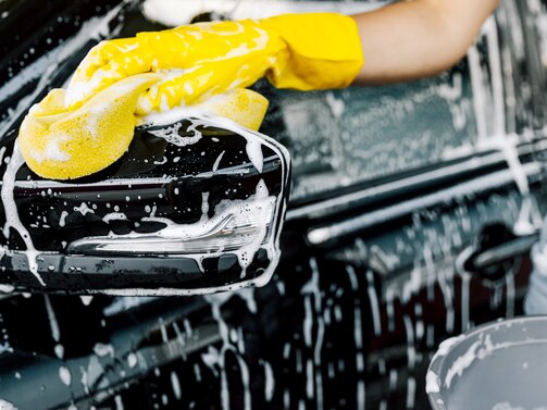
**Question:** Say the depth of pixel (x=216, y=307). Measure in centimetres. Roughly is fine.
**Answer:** 102 cm from the camera.

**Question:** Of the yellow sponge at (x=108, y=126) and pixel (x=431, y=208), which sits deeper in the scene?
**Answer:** The farther one is pixel (x=431, y=208).

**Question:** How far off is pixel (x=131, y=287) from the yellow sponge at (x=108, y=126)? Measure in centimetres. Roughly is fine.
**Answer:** It's about 13 cm.

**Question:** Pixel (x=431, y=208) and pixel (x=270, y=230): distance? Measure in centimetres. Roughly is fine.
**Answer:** Just about 38 cm.

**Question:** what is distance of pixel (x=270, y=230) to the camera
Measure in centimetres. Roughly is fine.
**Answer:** 88 cm, roughly.

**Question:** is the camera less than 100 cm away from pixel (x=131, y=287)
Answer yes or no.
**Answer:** yes

